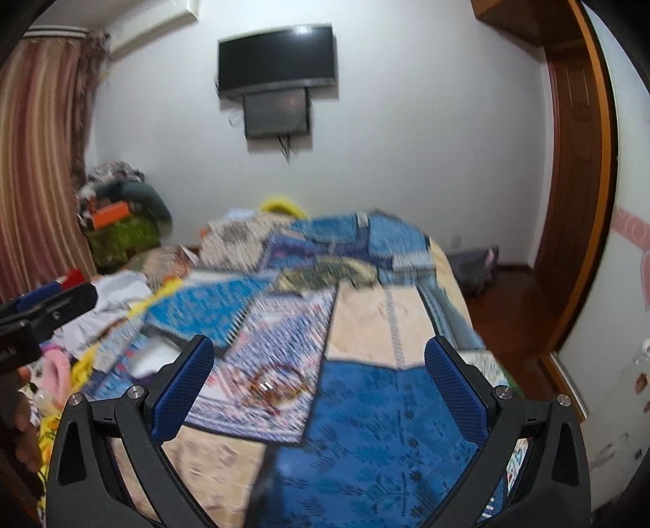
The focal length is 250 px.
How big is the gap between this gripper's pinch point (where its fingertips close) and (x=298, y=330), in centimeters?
22.3

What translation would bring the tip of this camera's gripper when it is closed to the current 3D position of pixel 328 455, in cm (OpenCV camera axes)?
(0.9, 11.7, 3.5)

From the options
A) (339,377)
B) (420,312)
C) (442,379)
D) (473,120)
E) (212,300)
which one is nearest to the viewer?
(442,379)

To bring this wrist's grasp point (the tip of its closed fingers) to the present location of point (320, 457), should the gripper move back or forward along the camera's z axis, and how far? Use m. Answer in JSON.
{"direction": "forward", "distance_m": 0.033}

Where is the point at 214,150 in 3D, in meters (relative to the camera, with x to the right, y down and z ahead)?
(-0.679, -0.788, 1.440)

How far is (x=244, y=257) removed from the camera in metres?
0.74

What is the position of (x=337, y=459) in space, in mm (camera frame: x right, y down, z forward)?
(17, 156, 162)

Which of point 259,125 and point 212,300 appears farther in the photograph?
point 259,125

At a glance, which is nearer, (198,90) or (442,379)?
(442,379)

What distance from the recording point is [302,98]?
1.21 m

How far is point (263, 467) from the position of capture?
0.15 meters

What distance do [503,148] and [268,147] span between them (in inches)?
64.16

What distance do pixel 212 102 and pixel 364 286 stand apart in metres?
1.58

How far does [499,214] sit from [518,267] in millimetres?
583

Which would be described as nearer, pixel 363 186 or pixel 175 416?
pixel 175 416

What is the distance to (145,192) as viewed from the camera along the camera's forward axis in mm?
1383

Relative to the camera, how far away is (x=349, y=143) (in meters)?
1.39

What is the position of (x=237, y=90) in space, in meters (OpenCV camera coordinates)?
(-0.482, -1.085, 1.187)

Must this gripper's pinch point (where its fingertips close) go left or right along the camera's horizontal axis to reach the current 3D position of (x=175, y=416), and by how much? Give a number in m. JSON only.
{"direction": "left", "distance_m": 0.051}

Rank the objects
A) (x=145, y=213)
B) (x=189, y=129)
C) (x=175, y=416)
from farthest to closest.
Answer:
(x=145, y=213) → (x=189, y=129) → (x=175, y=416)

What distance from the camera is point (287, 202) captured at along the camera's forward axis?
1.58 metres

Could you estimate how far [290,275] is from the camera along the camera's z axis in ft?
1.99

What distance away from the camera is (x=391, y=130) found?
4.330 feet

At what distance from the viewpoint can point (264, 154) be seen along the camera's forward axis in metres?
1.45

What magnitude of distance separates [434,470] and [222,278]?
675mm

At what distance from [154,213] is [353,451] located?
74.84 inches

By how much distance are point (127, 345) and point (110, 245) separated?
1.39 m
